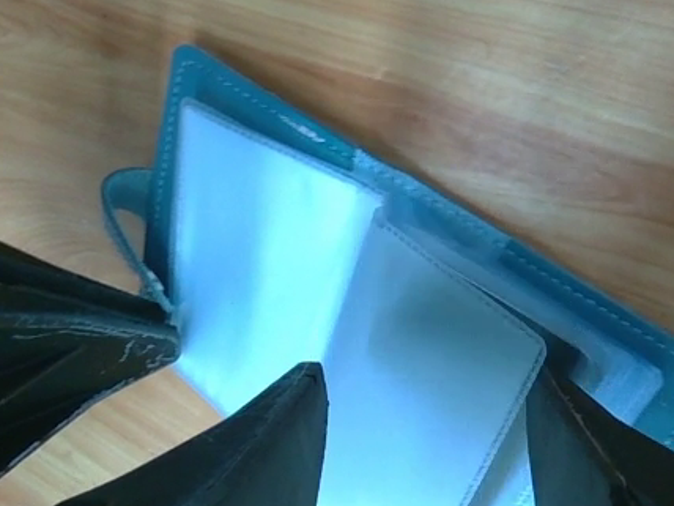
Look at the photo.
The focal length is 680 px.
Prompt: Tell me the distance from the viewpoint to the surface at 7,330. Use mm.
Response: 170 millimetres

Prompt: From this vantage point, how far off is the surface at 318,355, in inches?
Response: 7.2 inches

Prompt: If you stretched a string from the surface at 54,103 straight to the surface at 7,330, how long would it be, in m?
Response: 0.093 metres

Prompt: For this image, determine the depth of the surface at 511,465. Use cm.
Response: 15.4 centimetres

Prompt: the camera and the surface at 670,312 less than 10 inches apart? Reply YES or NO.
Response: YES

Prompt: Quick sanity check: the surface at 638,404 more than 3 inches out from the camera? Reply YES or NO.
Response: YES

